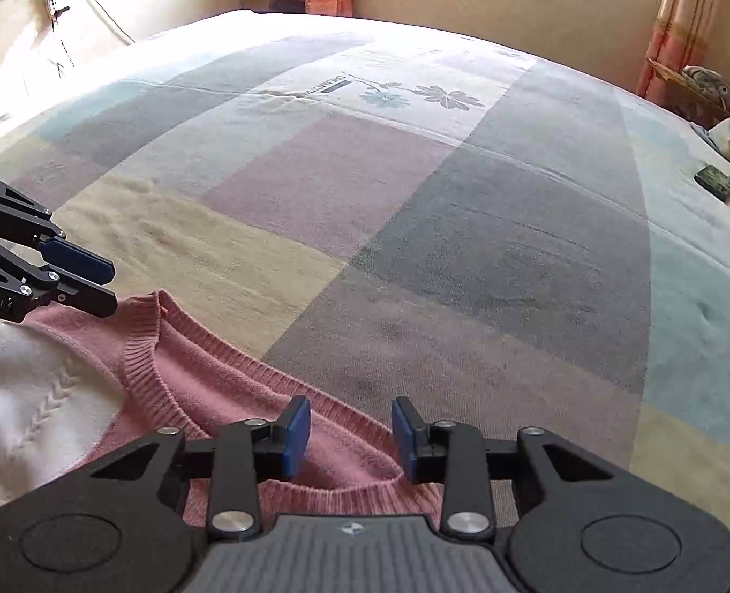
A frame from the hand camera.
- Tell me by how much the point at x=128, y=100 is farther from the camera than the point at x=536, y=485.
- Approximately 50.7 cm.
- The point at x=436, y=146 vs the point at x=254, y=278: is the first one farther from the camera?
- Yes.
- Distance of the point at x=396, y=160 from the lens?
- Approximately 40.9 cm.
- The point at x=637, y=407 and the point at x=649, y=511: which of them is farther from the lens?
- The point at x=637, y=407.
- Determine the distance from the point at x=436, y=146 to the point at x=254, y=278.
- Approximately 27.1 cm.
- Judging from the image, how far is the point at x=396, y=160 from the point at x=649, y=511?
- Approximately 40.4 cm.
